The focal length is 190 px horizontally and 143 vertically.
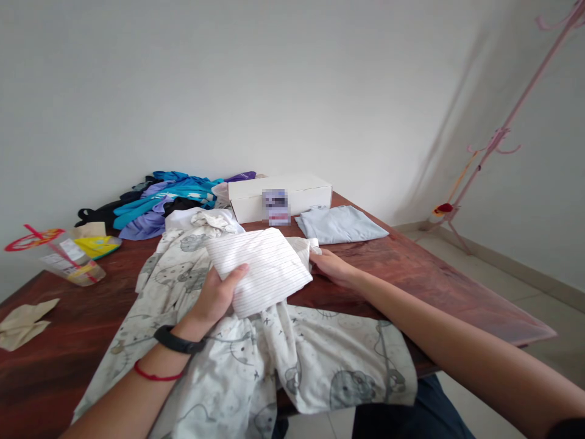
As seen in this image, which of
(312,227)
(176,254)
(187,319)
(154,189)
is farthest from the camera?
(154,189)

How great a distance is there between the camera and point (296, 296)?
1.231 feet

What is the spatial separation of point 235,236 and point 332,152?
1.014 metres

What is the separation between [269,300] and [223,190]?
57.0 centimetres

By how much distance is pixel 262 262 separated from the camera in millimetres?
319

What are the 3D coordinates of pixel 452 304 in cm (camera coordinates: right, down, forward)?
(28.3, 19.9, 36.9)

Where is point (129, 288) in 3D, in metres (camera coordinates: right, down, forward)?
(-0.388, 0.217, 0.416)

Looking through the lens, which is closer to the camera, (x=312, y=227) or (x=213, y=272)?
(x=213, y=272)

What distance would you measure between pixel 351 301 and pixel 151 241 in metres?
0.629

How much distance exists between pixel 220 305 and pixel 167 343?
85 millimetres

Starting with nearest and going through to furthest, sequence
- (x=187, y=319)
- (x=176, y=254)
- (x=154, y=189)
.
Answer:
(x=187, y=319), (x=176, y=254), (x=154, y=189)

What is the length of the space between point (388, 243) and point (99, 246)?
83.0 cm

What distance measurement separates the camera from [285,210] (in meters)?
0.601

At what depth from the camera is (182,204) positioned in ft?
2.114

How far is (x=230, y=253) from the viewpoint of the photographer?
0.987ft

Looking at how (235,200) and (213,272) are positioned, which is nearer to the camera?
(213,272)

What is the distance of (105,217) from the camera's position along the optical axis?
0.626 meters

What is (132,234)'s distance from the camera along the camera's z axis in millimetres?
592

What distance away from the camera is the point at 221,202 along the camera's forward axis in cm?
73.1

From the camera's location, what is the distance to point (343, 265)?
13.94 inches

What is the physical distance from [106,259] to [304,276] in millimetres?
597

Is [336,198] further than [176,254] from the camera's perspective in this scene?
Yes

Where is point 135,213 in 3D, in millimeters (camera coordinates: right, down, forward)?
(-533, -26, 587)
